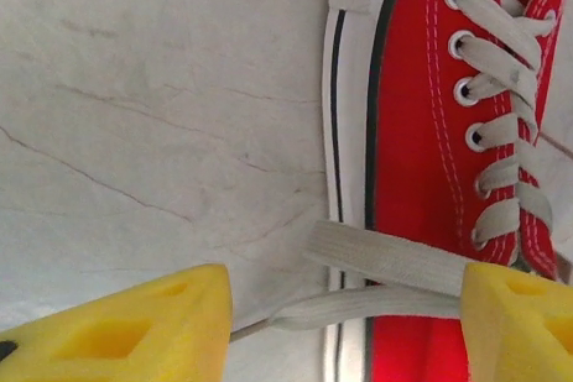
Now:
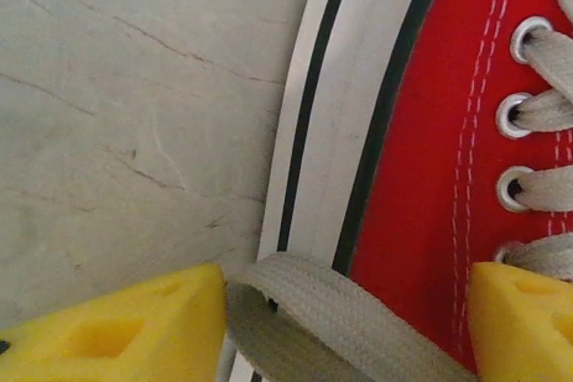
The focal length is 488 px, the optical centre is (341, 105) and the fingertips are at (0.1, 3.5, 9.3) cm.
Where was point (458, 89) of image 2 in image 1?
[420, 86]
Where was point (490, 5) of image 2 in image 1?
[426, 32]
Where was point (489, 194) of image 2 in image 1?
[462, 143]
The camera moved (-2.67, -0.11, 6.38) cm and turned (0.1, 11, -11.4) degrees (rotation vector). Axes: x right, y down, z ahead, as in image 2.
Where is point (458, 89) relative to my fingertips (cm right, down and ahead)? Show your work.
In image 1: (420, 86)
Lens distortion: small
Corrected for the turn = (420, 86) rotated by (-0.1, -11, 11.4) degrees = (328, 94)
Parallax in x = 328 − 458 = -130 px
Pixels from centre = 328 − 341 = -13 px
Depth = (focal length × move right − pixels from centre × move ahead) ÷ parallax = (488 × (-2.67) − (-13) × 6.38) ÷ (-130) = (-1302.96 − (-82.94)) ÷ (-130) = -1220.02 ÷ (-130) = 9.4 cm
Right of the camera = (x − centre x) × depth ÷ focal length = (458 − 341) × 9.4 ÷ 488 = 2.3 cm
Down from the camera = (y − centre y) × depth ÷ focal length = (89 − 105) × 9.4 ÷ 488 = -0.3 cm
Offset = (right, down, depth) − fingertips = (2.3, -0.3, 9.4) − (0.1, 3.5, 9.3) = (2.2, -3.8, 0.1) cm
Between the fingers? no
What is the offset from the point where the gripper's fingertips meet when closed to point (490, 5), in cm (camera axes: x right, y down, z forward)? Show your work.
In image 1: (426, 32)
Lens distortion: small
Corrected for the turn = (426, 32) rotated by (-0.1, -11, 11.4) degrees = (344, 43)
Parallax in x = 344 − 490 = -146 px
Pixels from centre = 344 − 341 = 3 px
Depth = (focal length × move right − pixels from centre × move ahead) ÷ parallax = (488 × (-2.67) − 3 × 6.38) ÷ (-146) = (-1302.96 − 19.14) ÷ (-146) = -1322.1 ÷ (-146) = 9.1 cm
Right of the camera = (x − centre x) × depth ÷ focal length = (490 − 341) × 9.1 ÷ 488 = 2.8 cm
Down from the camera = (y − centre y) × depth ÷ focal length = (5 − 105) × 9.1 ÷ 488 = -1.9 cm
Offset = (right, down, depth) − fingertips = (2.8, -1.9, 9.1) − (0.1, 3.5, 9.3) = (2.7, -5.4, -0.2) cm
Between the fingers? no
